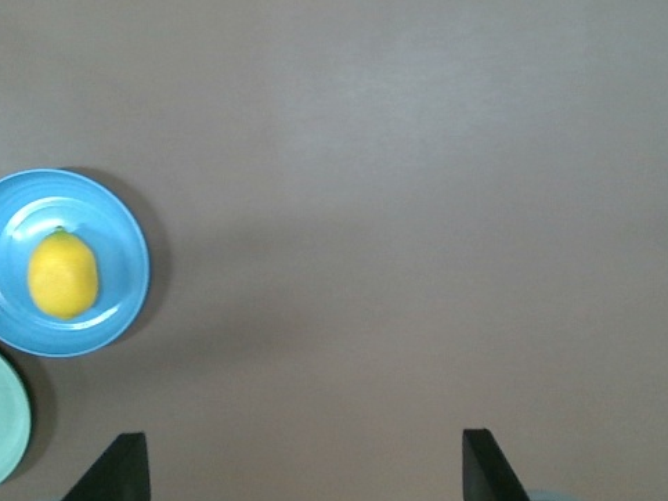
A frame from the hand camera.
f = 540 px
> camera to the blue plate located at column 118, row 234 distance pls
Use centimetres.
55.8 cm
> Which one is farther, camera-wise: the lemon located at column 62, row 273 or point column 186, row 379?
point column 186, row 379
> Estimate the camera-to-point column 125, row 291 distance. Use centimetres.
56.5 cm
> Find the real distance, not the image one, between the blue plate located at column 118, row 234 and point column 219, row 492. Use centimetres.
31.4 cm
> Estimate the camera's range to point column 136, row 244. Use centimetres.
55.5 cm
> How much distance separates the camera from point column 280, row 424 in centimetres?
60.6 cm
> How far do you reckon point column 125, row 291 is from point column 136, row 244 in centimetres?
5.3 cm
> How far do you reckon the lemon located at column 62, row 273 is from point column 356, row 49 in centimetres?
36.5 cm
